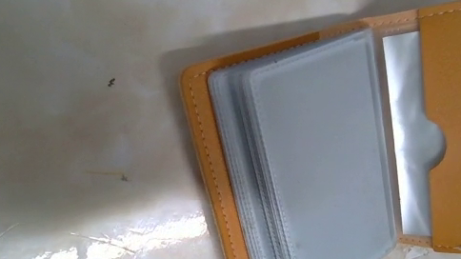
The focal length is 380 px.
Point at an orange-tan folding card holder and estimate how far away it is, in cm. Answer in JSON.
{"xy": [289, 116], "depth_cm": 12.1}
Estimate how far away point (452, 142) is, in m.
0.14
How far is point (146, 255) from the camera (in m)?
0.14
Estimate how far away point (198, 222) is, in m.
0.14
